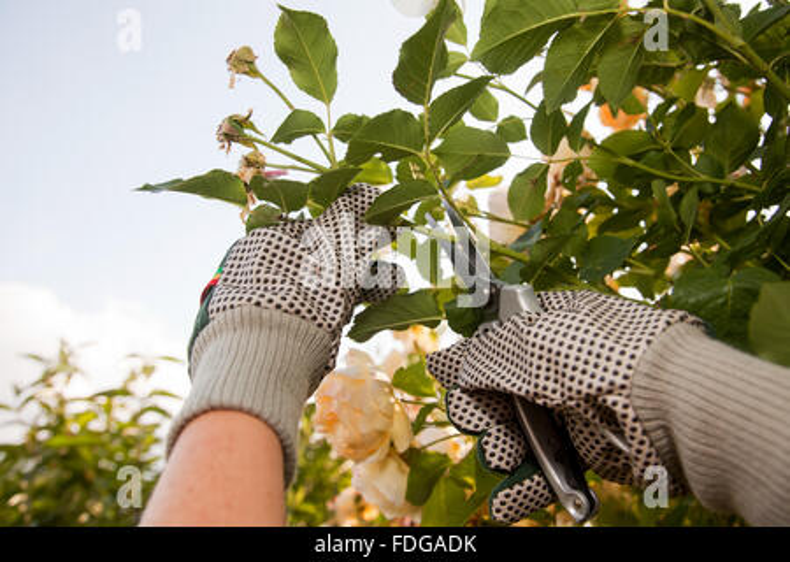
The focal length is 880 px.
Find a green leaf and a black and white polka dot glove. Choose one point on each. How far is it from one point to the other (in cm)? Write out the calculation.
Green leaf: pixel (206, 187), depth: about 50.0 cm
Black and white polka dot glove: pixel (285, 315), depth: about 49.6 cm
Offset across the image: about 8.5 cm
Depth offset = 50.0 - 49.6 = 0.4 cm
Straight-line distance = sqrt(offset across the image^2 + depth offset^2) = sqrt(8.5^2 + 0.4^2) = 8.5 cm
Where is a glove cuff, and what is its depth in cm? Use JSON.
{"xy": [257, 371], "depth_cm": 45.4}
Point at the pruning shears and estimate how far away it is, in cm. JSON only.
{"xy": [527, 411], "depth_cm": 47.2}
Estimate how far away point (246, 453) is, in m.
0.42
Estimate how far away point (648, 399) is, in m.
0.43
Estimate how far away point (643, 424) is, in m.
0.43
